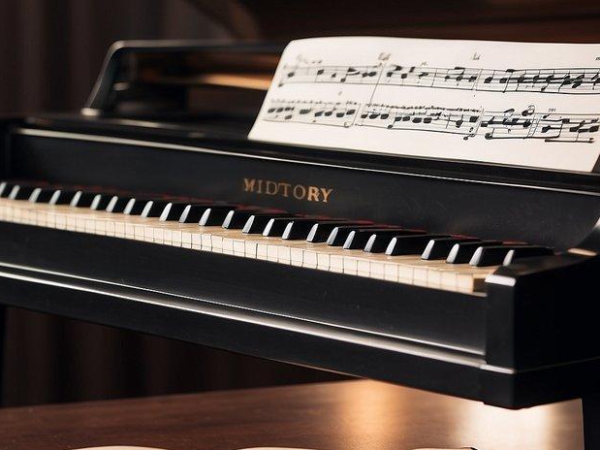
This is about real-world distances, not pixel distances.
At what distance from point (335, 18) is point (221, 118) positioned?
0.33m

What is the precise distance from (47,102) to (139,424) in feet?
7.71

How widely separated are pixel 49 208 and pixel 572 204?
853mm

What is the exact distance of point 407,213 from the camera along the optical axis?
6.10 feet

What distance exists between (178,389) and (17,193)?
6.40 feet

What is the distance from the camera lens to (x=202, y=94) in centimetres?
293

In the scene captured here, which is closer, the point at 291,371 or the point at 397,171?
the point at 397,171

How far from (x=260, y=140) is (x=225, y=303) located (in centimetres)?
31

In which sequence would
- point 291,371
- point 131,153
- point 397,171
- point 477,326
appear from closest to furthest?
point 477,326 < point 397,171 < point 131,153 < point 291,371

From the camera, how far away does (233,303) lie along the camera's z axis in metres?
1.85

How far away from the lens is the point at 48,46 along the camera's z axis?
402 centimetres

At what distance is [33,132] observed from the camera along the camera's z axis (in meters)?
2.40

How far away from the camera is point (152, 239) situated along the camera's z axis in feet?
6.33

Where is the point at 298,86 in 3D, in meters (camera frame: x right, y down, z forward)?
(0.00, -0.21, 2.09)

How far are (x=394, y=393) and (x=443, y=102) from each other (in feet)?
1.55

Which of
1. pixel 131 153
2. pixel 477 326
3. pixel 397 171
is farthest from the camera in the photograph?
pixel 131 153

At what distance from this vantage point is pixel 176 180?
2160 millimetres

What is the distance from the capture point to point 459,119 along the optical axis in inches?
72.7

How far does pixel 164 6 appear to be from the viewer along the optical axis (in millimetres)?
4143

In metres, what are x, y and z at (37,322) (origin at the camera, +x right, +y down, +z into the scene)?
(-0.78, 0.29, 4.00)

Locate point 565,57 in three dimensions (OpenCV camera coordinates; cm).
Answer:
(34, -21, 179)

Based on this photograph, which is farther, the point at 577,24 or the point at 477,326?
the point at 577,24

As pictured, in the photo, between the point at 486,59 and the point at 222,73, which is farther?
the point at 222,73
